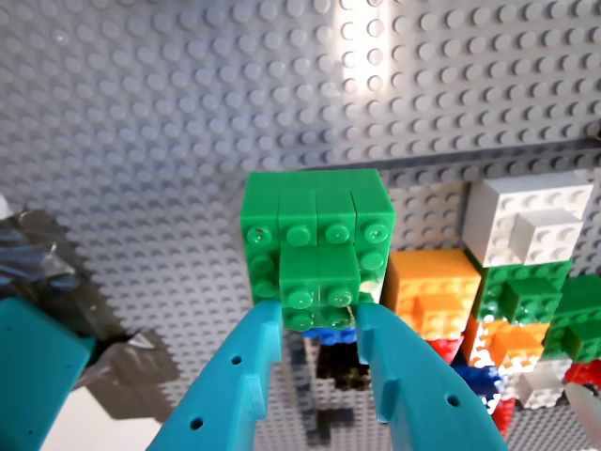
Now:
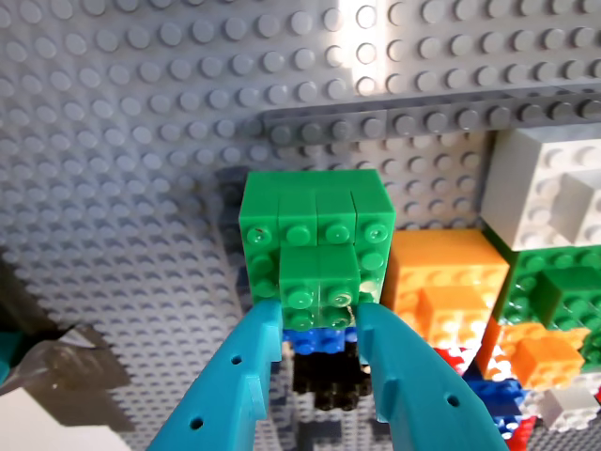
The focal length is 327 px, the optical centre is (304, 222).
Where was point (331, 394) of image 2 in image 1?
[349, 377]
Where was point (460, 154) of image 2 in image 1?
[445, 195]
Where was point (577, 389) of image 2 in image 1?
[545, 373]
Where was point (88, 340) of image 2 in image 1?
[149, 342]
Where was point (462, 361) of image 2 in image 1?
[449, 351]
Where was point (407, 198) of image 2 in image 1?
[405, 227]
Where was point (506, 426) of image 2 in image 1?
[488, 403]
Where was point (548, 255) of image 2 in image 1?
[510, 269]
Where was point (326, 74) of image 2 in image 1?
[345, 143]
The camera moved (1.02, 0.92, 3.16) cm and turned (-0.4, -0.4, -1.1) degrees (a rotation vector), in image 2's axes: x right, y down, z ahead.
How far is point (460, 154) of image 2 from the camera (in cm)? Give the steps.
In image 1: (445, 195)
Lens distortion: small
Without the rotation = (445, 195) rotated by (0.4, 0.4, 1.1) degrees = (448, 195)
Parallax in y = 195 − 154 = 41 px
Pixels from centre = 195 − 222 = -27 px
Depth = (focal length × move down − pixels from centre × move ahead) / parallax = (327 × 0.92 − (-27) × 3.16) / 41 = (300.84 − (-85.32)) / 41 = 386.16 / 41 = 9.4 cm
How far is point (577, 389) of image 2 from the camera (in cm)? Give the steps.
In image 1: (545, 373)
Lens distortion: small
Without the rotation = (545, 373) rotated by (0.4, 0.4, 1.1) degrees = (545, 376)
Parallax in x = 545 − 577 = -32 px
Pixels from centre = 545 − 304 = 241 px
Depth = (focal length × move right − pixels from centre × move ahead) / parallax = (327 × 1.02 − 241 × 3.16) / (-32) = (333.54 − 761.56) / (-32) = -428.02 / (-32) = 13.4 cm
